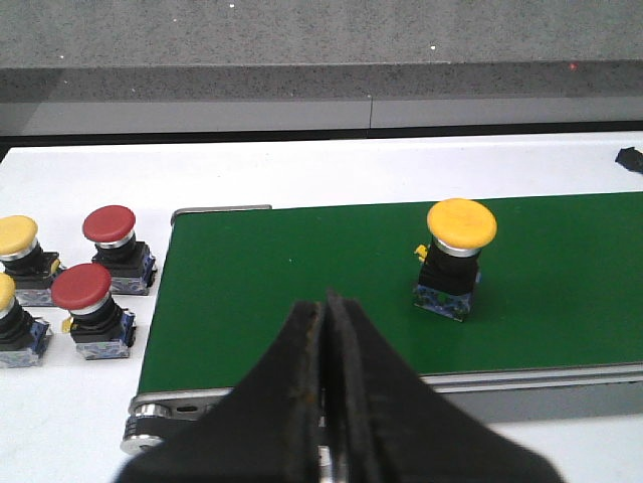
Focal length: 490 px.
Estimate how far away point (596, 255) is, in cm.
35.6
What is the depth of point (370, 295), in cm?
33.3
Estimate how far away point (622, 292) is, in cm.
33.2
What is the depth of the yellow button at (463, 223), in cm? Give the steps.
Actual span ≈ 3.8 cm
Endpoints: (428, 223), (495, 223)
Span in the image = 495 - 428 = 67 px
Depth = focal length · actual span / span in the image = 490 · 3.8 / 67 = 27.8 cm
